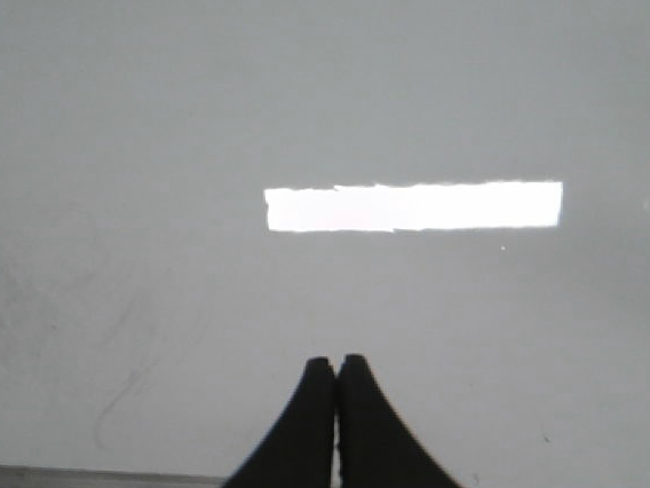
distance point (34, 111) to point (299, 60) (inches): 6.7
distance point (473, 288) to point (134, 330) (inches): 7.1
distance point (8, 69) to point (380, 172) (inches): 10.1
